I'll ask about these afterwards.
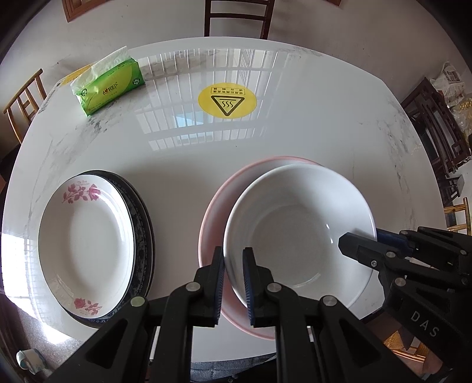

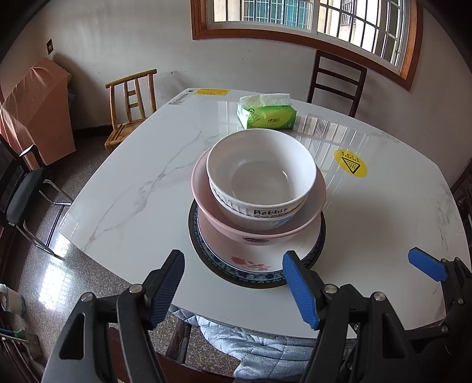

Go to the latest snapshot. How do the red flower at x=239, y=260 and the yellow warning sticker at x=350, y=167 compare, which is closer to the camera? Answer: The red flower
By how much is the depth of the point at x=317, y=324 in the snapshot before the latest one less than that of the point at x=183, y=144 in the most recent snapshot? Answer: 13.2 in
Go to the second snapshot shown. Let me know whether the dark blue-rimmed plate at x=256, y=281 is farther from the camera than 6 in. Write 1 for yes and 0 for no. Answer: 1
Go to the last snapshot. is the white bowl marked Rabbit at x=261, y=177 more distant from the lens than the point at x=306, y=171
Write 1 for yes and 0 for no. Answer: 1
